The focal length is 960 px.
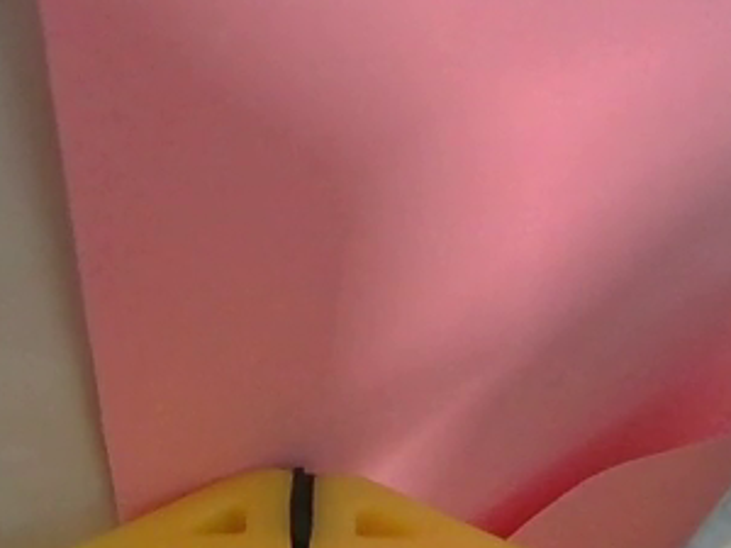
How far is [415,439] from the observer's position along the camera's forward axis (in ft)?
0.338

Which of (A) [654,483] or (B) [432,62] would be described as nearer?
(B) [432,62]

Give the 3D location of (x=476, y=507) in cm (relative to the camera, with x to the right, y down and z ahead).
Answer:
(1.3, 2.7, 11.8)

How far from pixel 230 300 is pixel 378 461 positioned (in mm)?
31

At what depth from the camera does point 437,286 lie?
0.302 ft

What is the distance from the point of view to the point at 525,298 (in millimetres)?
102

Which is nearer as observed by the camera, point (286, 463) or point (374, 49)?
point (374, 49)

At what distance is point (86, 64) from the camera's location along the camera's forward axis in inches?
2.36

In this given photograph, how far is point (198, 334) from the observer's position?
78 mm

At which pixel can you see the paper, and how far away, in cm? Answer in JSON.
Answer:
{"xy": [454, 23], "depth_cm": 7.6}

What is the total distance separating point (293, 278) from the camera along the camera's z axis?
81mm

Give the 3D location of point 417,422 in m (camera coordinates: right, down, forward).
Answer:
(0.005, 0.015, 0.102)

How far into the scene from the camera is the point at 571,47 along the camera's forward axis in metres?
0.086

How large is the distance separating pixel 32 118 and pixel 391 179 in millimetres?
32

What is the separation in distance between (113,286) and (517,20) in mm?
40

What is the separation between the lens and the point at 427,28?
0.075m
